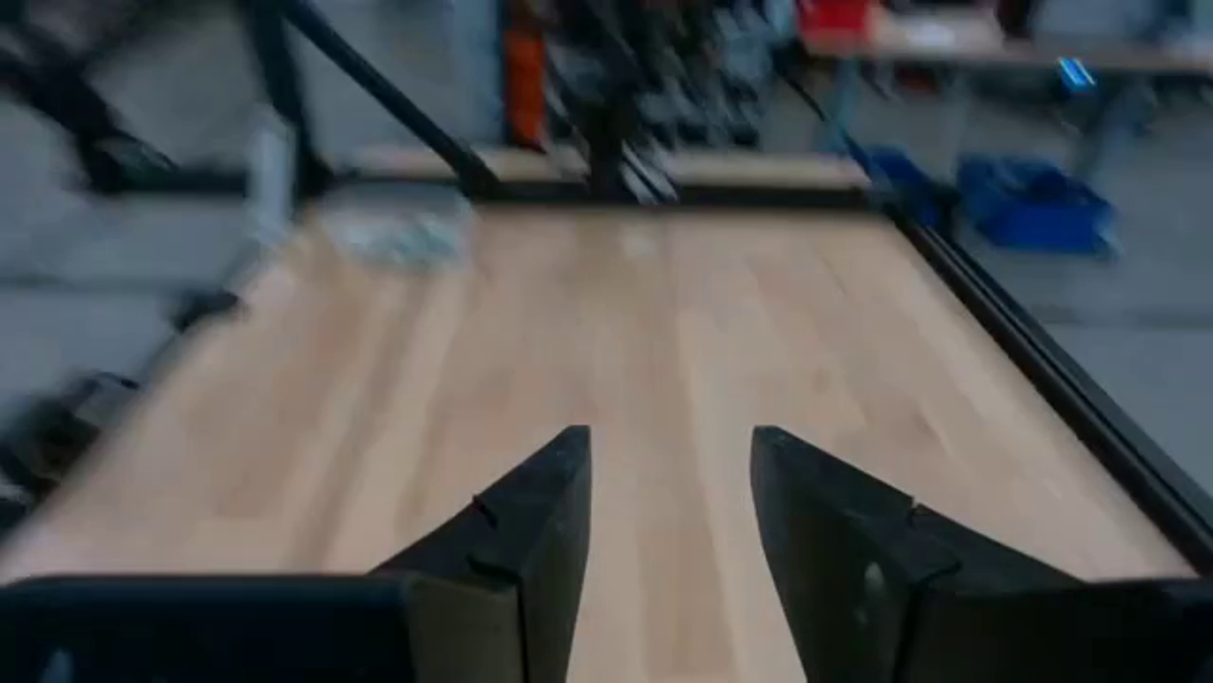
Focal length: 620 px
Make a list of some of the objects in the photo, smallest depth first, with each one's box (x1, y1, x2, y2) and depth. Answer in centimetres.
- clear plastic container: [318, 184, 474, 269]; 62.0 cm
- blue plastic bin: [957, 156, 1114, 254]; 209.6 cm

